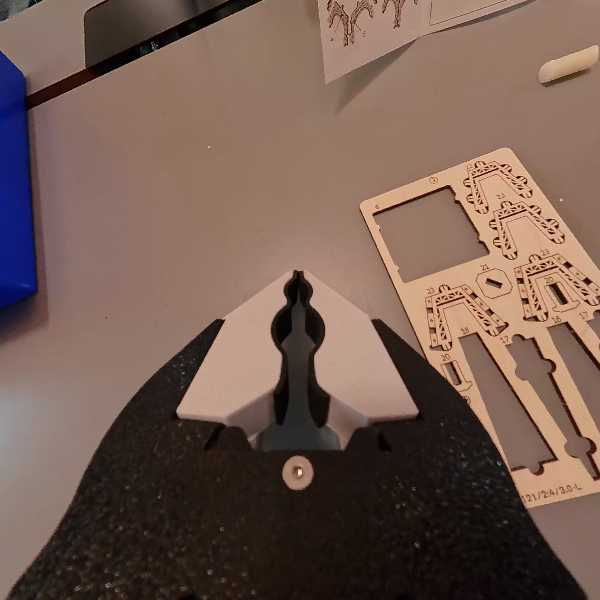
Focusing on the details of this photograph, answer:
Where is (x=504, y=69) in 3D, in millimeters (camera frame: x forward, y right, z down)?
(161, 131, -147)

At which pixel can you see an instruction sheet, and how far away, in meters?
(373, 32), 0.160 meters

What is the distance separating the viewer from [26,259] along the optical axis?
18.9 cm

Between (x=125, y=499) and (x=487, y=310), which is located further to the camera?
(x=487, y=310)

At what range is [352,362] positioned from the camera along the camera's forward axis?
0.08 metres

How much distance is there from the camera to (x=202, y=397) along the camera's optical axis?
6.9cm

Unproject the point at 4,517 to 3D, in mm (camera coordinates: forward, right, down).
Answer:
(152, -178, 131)

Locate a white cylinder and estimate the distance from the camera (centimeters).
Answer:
[568,65], 14.5 centimeters

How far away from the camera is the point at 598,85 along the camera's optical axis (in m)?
0.15

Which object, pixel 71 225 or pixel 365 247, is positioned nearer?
pixel 365 247

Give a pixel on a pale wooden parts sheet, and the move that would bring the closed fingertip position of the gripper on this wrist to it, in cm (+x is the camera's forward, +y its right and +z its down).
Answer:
(487, 308), offset (-2.5, 9.5, 1.9)

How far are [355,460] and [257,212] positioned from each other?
157 mm

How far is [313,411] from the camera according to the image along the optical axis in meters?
0.08

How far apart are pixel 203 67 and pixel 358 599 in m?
0.32

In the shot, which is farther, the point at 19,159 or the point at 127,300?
the point at 19,159

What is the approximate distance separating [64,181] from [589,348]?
37.1cm

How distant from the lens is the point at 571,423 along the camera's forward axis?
0.11 meters

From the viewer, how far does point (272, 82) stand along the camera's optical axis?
0.20 meters

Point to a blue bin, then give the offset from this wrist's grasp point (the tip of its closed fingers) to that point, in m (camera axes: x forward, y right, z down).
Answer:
(13, 178), offset (0.052, -0.234, -0.084)

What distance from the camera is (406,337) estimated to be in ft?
0.44

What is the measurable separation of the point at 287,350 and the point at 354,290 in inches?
2.04
